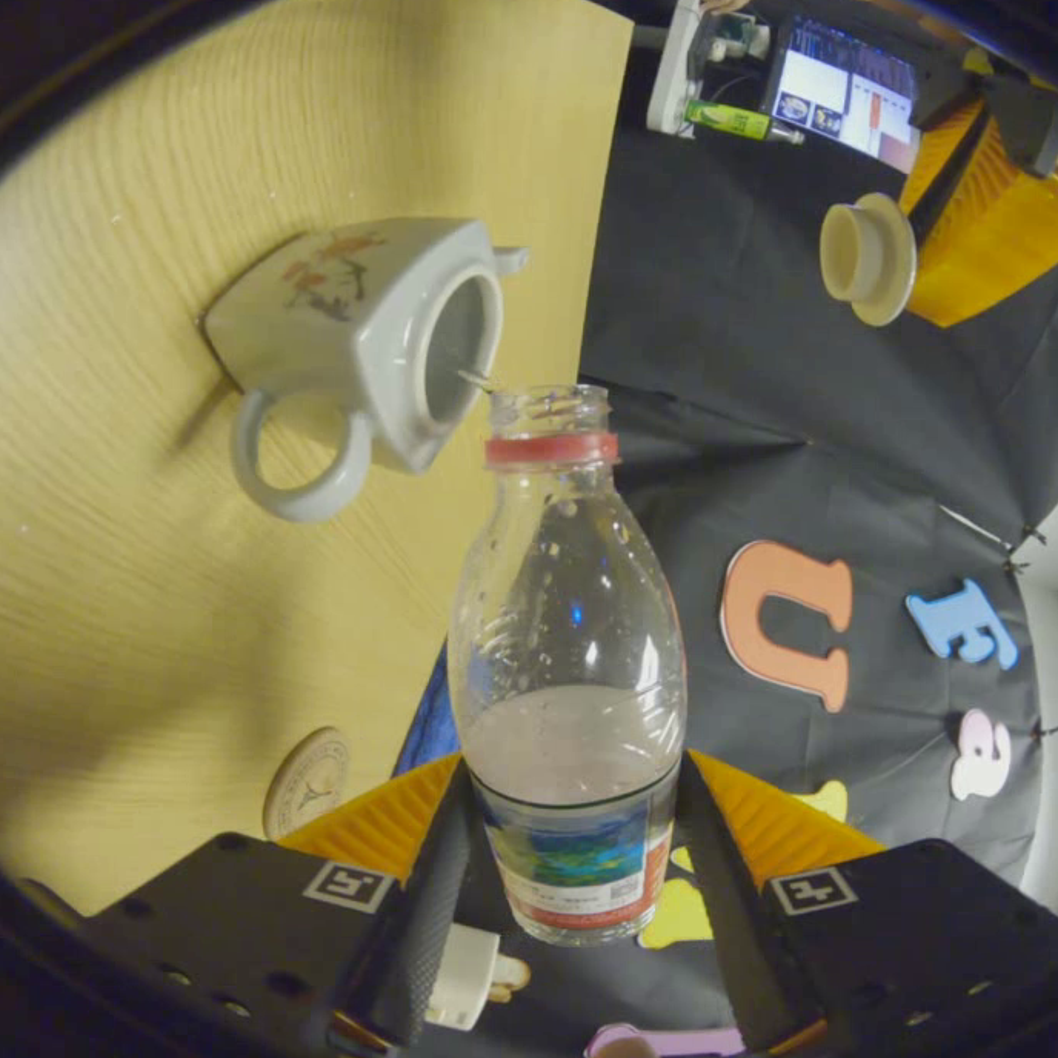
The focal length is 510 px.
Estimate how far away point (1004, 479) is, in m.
0.838
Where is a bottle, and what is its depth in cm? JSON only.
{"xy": [566, 655], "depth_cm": 10.3}
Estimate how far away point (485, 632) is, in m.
0.107
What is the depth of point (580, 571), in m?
0.104
